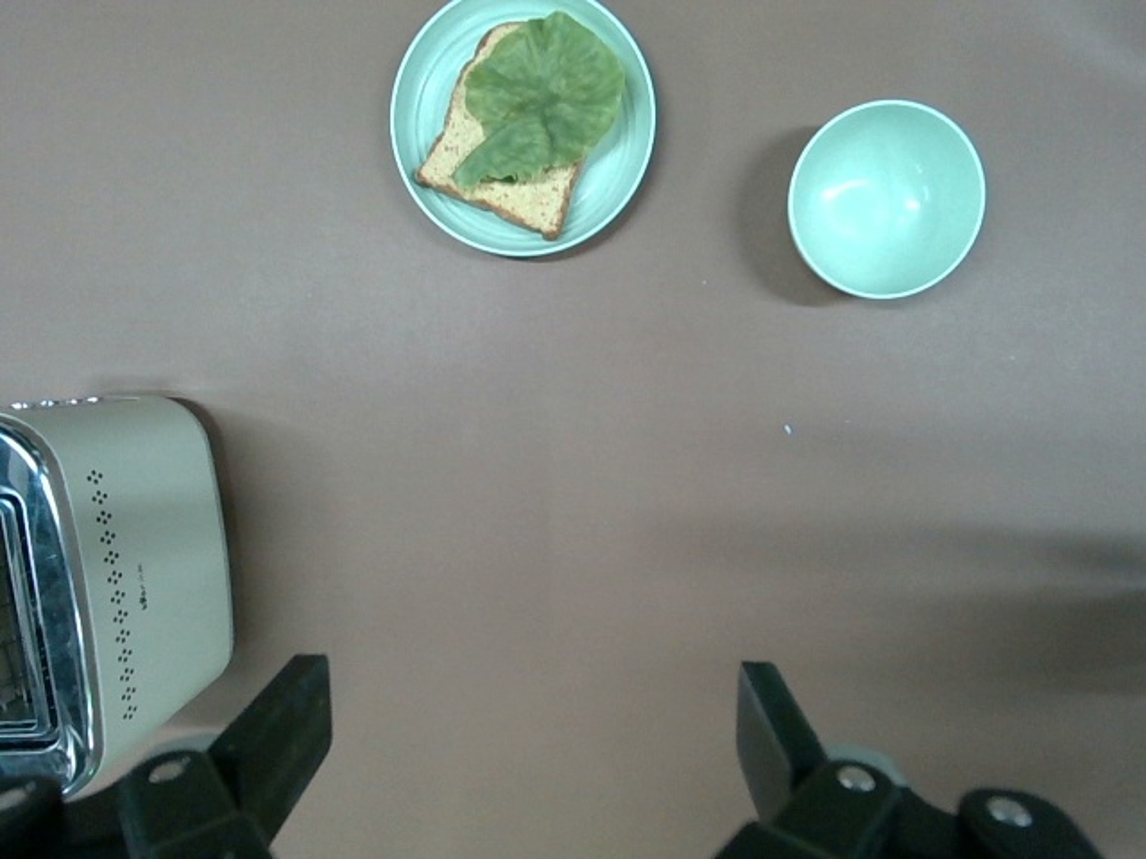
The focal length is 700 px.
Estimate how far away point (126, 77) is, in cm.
54.2
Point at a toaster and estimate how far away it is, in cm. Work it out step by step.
Location: (117, 634)
Opposite edges: (116, 398), (116, 757)
Apparent size = 757 - 398 = 359 px
Physical size ≈ 24.4 cm
Distance from the camera = focal length × physical size / apparent size = 700 × 24.4 / 359 = 47.6 cm
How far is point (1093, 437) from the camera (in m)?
0.541
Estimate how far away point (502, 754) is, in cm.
59.8
